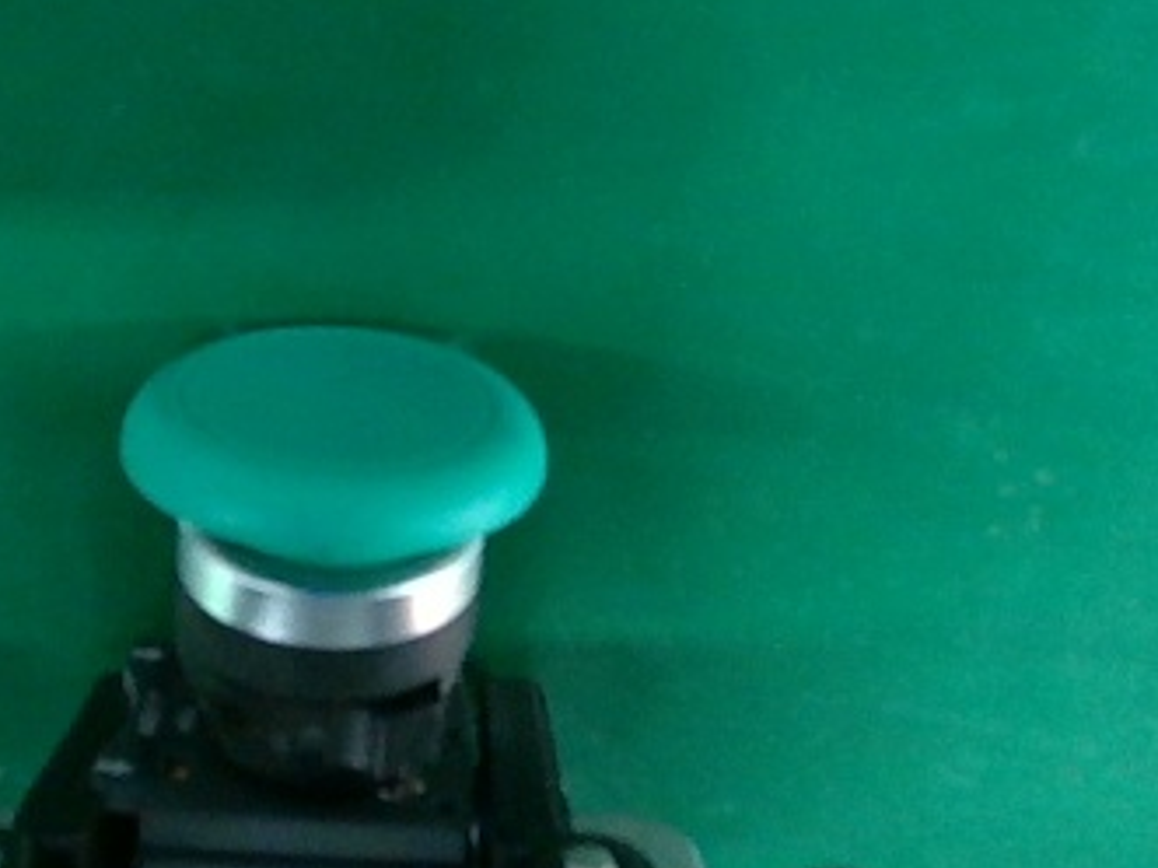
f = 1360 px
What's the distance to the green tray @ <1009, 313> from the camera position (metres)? 0.139 metres
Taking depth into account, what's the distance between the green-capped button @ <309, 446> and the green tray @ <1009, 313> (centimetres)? 7.4 centimetres
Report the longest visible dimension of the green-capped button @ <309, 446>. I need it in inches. 1.5 inches
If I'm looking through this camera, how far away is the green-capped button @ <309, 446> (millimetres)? 123 millimetres
